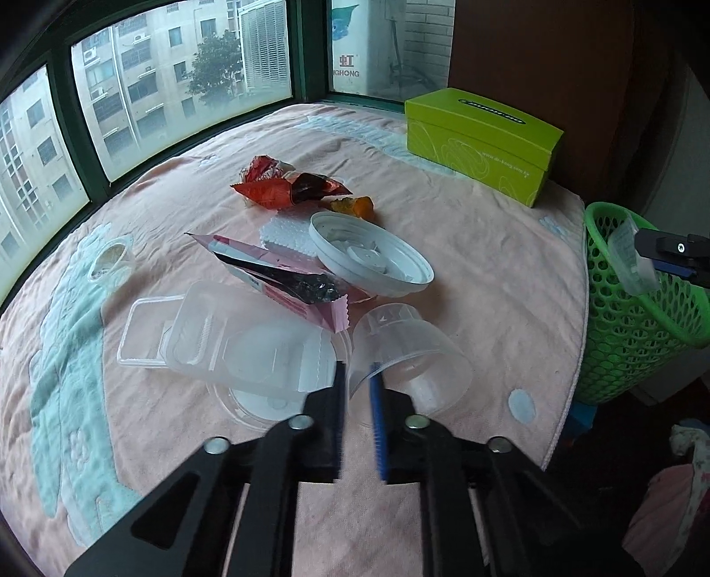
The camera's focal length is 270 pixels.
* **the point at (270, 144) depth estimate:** 41 cm.
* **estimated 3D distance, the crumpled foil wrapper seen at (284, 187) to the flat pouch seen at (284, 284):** 10 cm.
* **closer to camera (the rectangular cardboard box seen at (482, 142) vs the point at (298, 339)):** The point at (298, 339).
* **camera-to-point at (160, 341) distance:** 18 cm.
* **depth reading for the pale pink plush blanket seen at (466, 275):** 22 cm.
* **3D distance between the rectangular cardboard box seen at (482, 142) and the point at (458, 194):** 8 cm.
